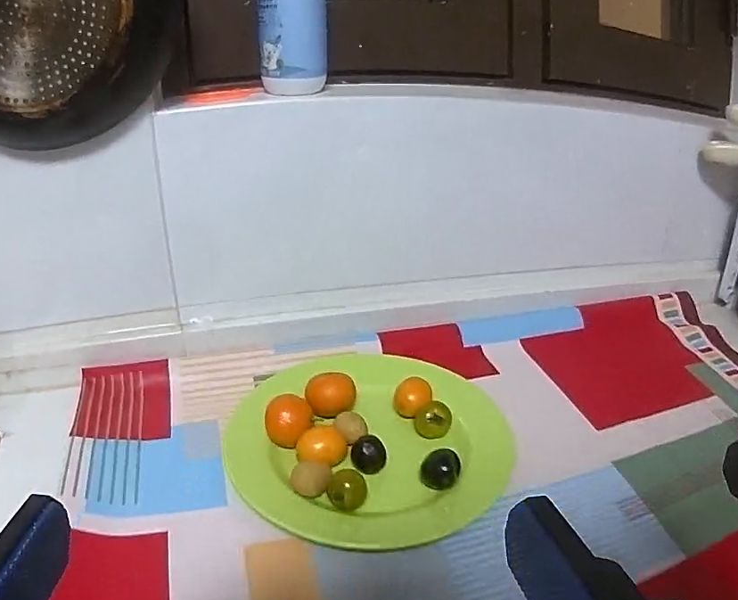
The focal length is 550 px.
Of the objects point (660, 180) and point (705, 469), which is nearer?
point (705, 469)

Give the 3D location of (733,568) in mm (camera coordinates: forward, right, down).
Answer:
(296, 272, 180)

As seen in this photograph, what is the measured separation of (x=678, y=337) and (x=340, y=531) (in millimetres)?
485

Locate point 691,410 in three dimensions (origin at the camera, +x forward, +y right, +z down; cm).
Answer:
(46.3, 32.0, 9.9)

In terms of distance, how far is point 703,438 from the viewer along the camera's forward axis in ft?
1.400

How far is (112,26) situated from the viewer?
1.088ft

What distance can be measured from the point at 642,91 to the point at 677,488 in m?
0.482

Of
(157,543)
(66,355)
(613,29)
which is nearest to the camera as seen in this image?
(157,543)

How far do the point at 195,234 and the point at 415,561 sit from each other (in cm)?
32.6

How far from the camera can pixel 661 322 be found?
60.7 cm

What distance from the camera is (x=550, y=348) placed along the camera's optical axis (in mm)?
553

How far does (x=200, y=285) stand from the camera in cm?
48.9

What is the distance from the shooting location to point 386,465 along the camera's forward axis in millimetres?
392

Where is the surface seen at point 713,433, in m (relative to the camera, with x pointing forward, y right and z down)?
(0.432, 0.330, 0.115)

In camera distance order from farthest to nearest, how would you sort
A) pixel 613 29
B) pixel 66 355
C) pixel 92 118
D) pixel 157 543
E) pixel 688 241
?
pixel 688 241 > pixel 613 29 > pixel 66 355 > pixel 92 118 > pixel 157 543

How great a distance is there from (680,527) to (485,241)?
0.334 m

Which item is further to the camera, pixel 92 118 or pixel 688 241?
pixel 688 241

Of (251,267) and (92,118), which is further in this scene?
(251,267)

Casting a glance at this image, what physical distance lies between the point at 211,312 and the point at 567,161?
0.395 meters

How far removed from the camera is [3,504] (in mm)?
328

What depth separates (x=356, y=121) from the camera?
1.524 ft

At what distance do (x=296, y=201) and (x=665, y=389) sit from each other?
15.97 inches

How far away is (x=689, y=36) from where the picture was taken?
596mm
